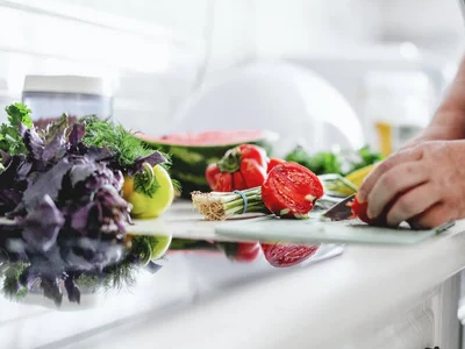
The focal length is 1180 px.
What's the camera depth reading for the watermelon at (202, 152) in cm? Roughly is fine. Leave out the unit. 172
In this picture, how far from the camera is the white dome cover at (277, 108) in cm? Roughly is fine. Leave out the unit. 202
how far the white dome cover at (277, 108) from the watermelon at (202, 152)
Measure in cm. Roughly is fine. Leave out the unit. 32
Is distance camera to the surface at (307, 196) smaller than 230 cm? Yes
